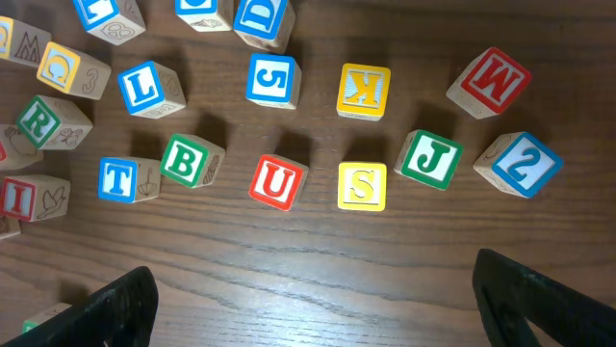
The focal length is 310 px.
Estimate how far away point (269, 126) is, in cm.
23.6
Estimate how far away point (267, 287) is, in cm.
24.3
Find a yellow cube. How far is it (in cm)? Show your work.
Location: (362, 176)
Opposite edges: (361, 210), (363, 162)
Apparent size = sqrt((363 - 361)^2 + (210 - 162)^2) = 48 px
Physical size: about 3.1 cm
Depth = focal length * physical size / apparent size = 310 * 3.1 / 48 = 20.0 cm
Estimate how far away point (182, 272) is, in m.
0.25
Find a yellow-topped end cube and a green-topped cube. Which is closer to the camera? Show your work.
Yellow-topped end cube: pixel (61, 62), depth: about 22.5 cm
Green-topped cube: pixel (430, 153), depth: about 19.1 cm
Comparison: 19.1 < 22.5
Closer: green-topped cube
